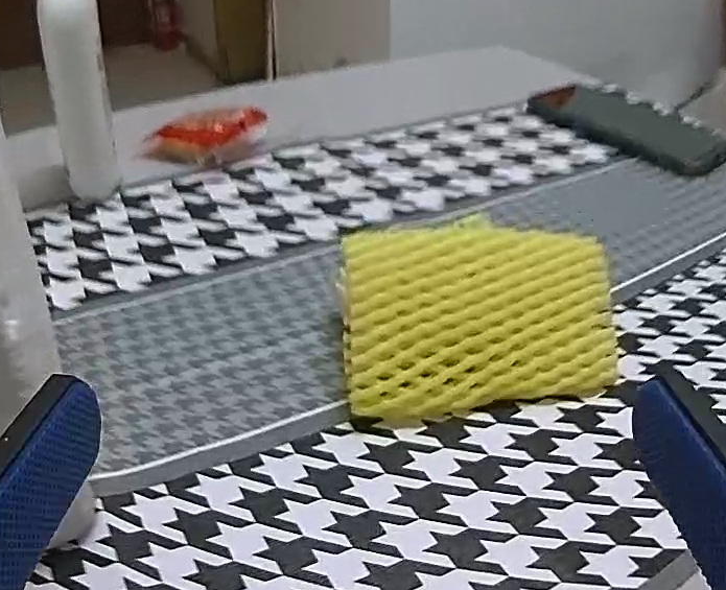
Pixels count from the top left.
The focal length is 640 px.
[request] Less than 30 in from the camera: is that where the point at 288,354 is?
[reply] Yep
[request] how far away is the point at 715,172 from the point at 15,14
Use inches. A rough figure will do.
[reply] 151
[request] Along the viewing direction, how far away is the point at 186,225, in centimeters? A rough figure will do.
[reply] 37
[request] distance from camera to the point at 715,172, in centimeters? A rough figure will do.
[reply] 42
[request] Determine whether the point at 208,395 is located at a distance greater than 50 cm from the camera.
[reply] Nope
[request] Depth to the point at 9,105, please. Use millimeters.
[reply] 2751
